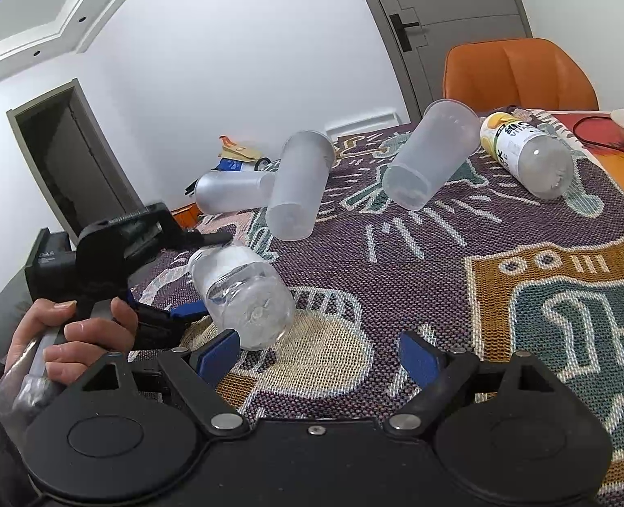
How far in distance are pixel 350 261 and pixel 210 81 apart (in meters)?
2.043

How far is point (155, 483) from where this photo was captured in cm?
3.4

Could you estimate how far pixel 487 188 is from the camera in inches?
10.91

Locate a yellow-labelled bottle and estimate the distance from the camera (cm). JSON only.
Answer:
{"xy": [525, 154], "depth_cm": 21.6}

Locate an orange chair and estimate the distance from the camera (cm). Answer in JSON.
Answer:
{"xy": [519, 74], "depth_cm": 58.1}

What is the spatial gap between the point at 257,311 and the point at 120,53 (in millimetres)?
2680

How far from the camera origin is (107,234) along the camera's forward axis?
0.624 feet

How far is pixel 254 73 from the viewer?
1673mm

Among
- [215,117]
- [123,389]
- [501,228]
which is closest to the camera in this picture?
[123,389]

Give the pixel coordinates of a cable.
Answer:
[575,127]

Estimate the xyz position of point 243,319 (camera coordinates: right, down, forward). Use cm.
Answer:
(-4.8, 4.6, 20.5)

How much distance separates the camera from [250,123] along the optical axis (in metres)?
1.907

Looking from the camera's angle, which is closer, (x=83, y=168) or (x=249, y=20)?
(x=249, y=20)

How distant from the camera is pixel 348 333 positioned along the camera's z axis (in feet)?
0.673

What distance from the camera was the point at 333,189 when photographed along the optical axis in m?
0.424

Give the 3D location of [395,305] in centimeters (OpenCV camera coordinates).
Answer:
(6.0, 3.7, 20.9)

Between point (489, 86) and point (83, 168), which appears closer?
point (489, 86)

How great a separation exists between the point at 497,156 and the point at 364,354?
0.837ft

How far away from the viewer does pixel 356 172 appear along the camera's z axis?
1.467 feet

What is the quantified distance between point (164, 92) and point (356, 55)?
1421 millimetres
